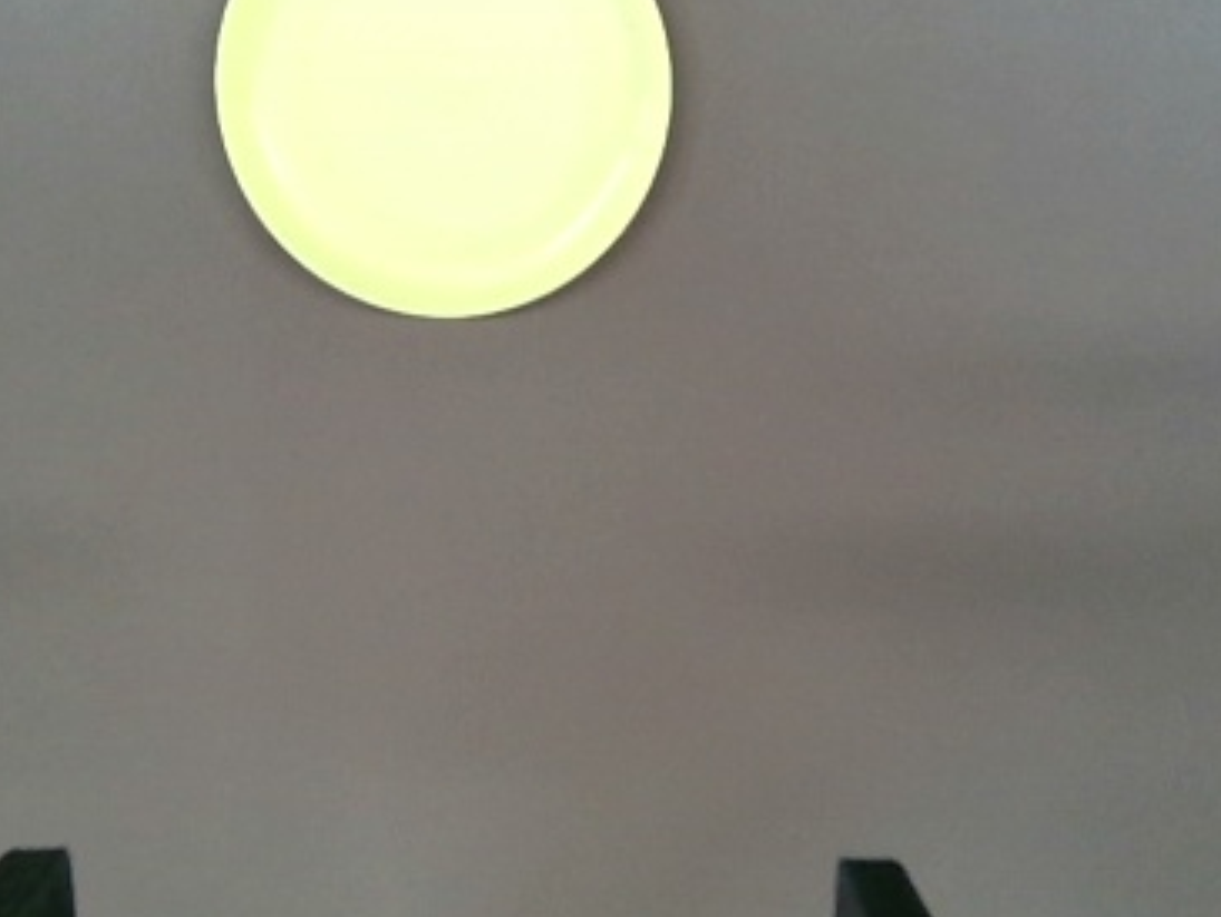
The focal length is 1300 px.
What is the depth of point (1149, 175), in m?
0.555
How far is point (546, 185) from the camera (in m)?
0.550
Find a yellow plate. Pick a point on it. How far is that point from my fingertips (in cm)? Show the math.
Where the fingertips would meet: at (468, 891), depth ≈ 16.4 cm
Yellow plate: at (446, 61), depth ≈ 53.8 cm
Forward = object depth - fingertip depth = 53.8 - 16.4 = 37.4 cm
Right of the fingertips ≈ -3.4 cm
Down from the fingertips ≈ -20.9 cm
Total distance = √(forward² + right² + down²) = √(37.4² + (-3.4)² + (-20.9)²) = 43.0 cm
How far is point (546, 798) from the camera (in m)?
0.635
